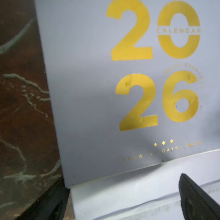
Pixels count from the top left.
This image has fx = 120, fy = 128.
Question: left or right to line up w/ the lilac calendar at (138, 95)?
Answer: Right

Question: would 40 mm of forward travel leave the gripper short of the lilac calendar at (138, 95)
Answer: Nope

